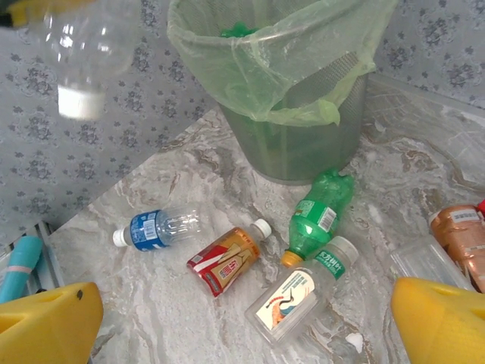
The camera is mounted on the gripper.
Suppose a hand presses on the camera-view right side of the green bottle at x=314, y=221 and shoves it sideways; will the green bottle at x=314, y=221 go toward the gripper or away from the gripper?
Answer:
Toward the gripper.
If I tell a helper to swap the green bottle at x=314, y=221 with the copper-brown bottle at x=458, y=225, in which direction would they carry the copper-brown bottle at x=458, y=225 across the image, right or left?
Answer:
Left.
